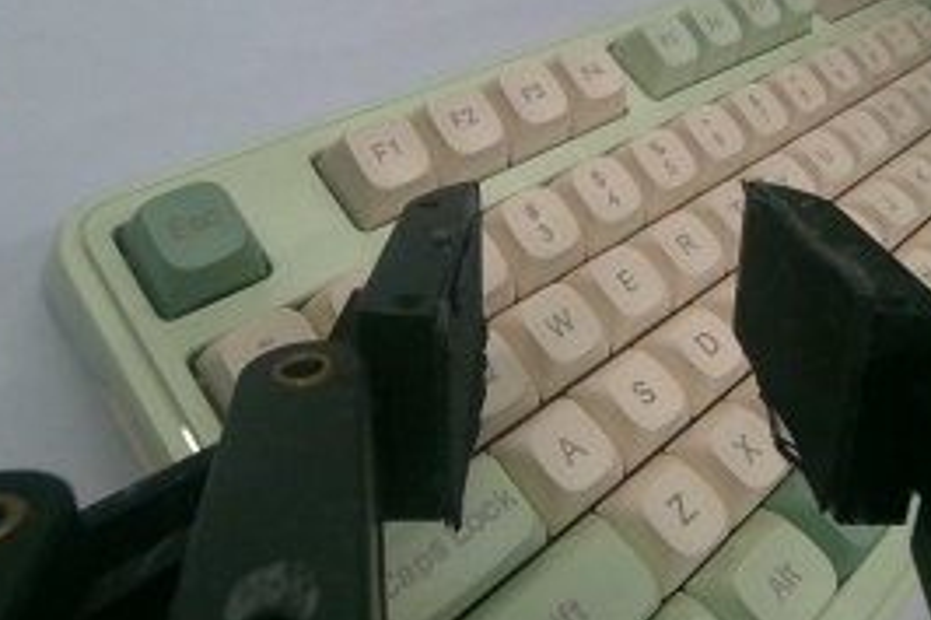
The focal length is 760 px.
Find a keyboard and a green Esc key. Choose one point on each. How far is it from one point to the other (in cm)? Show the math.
Keyboard: at (841, 75), depth ≈ 21.1 cm
Green Esc key: at (187, 243), depth ≈ 12.2 cm
Difference in the image plane ≈ 14.9 cm
Depth difference = 21.1 - 12.2 = 8.9 cm
Total distance = sqrt(difference in the image plane^2 + depth difference^2) = sqrt(14.9^2 + 8.9^2) = 17.4 cm
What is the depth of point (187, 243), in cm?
12.2
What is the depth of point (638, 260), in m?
0.155
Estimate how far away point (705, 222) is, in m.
0.169
